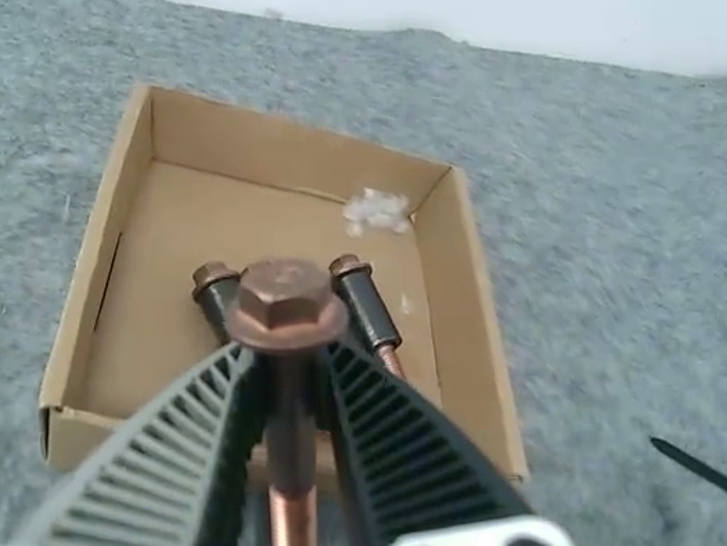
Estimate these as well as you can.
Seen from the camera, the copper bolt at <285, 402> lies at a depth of 11 cm.
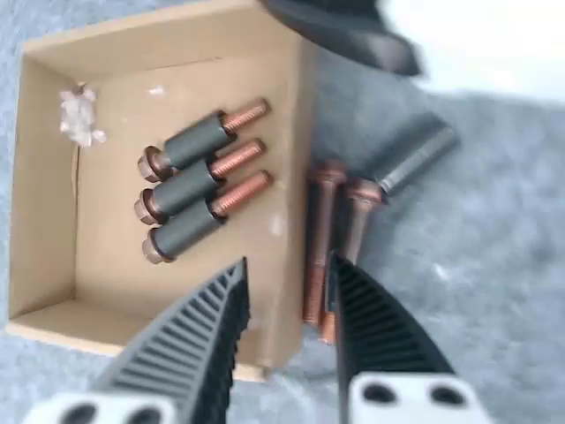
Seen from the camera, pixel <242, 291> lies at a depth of 12 cm.
